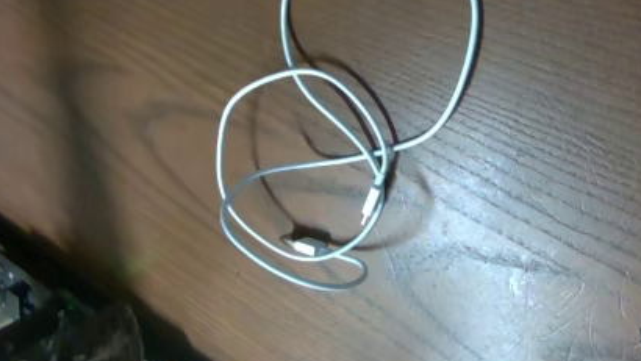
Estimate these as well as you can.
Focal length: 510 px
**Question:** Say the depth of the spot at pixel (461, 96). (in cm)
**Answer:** 23.4 centimetres

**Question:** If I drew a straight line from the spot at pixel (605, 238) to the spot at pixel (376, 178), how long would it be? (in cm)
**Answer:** 11.7 centimetres

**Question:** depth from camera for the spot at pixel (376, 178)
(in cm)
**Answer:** 27.4 centimetres

